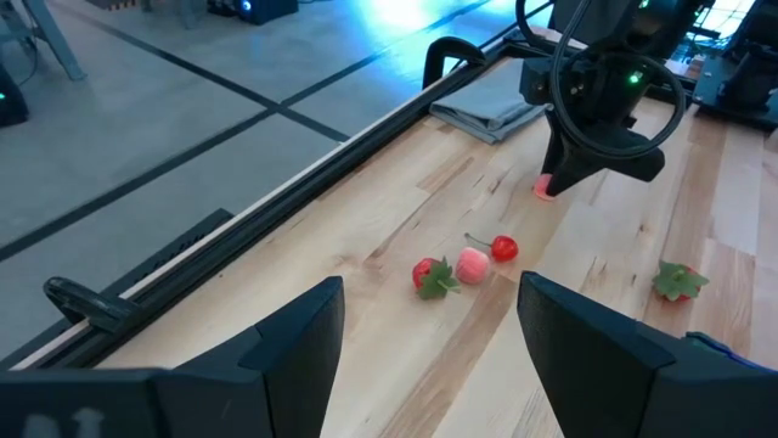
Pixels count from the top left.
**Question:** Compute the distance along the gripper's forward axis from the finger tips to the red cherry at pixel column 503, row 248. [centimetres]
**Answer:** about 23.7 centimetres

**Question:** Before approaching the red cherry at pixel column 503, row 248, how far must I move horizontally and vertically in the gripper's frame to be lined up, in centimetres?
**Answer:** right by 9.1 centimetres, down by 9.0 centimetres

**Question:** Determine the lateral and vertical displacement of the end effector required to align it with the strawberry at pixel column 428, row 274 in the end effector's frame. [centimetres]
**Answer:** right by 1.8 centimetres, down by 9.5 centimetres

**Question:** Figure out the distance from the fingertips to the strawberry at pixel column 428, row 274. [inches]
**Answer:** about 8.6 inches

